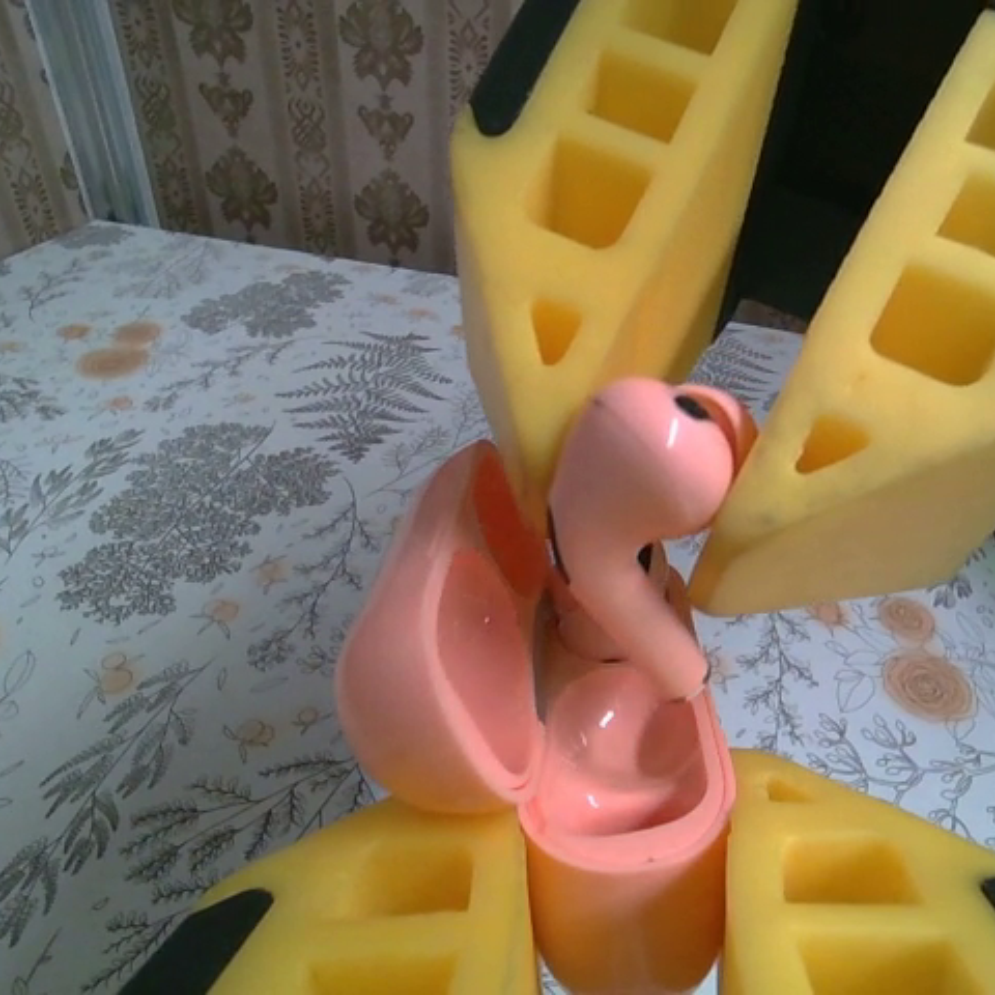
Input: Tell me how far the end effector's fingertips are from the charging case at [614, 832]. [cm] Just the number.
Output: 1.6
